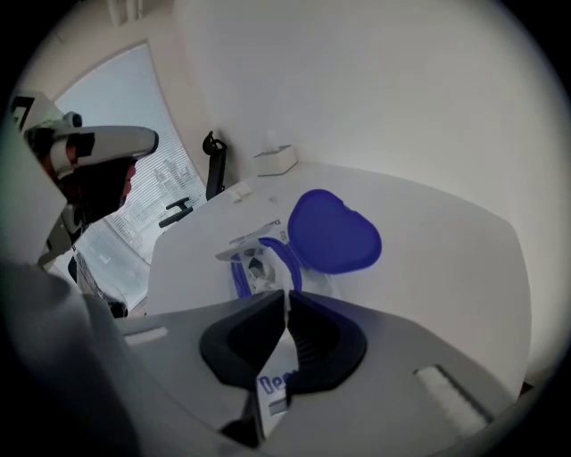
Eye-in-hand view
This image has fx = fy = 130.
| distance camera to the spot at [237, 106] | 0.514 m. |
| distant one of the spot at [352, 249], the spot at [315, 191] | The spot at [315, 191]. |
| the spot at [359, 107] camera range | 0.221 m. |
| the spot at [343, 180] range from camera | 0.299 m. |
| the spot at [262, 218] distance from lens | 0.270 m. |
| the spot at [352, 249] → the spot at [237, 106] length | 0.795 m. |
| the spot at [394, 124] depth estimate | 0.192 m. |
